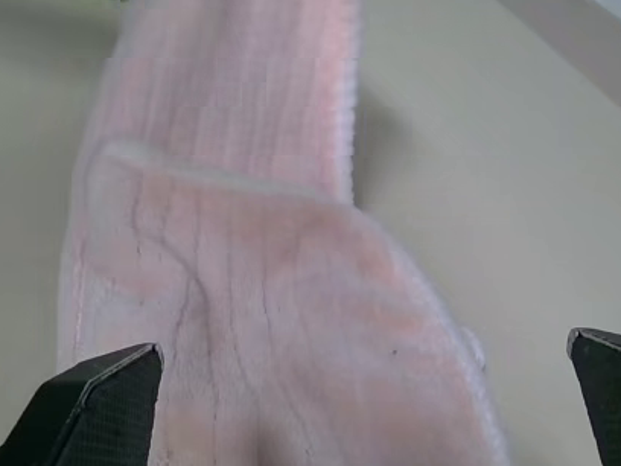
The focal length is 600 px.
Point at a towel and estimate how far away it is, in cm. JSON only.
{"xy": [331, 456], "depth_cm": 17.2}
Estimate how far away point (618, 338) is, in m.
0.092
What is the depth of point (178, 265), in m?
0.202
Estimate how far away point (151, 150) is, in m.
0.234
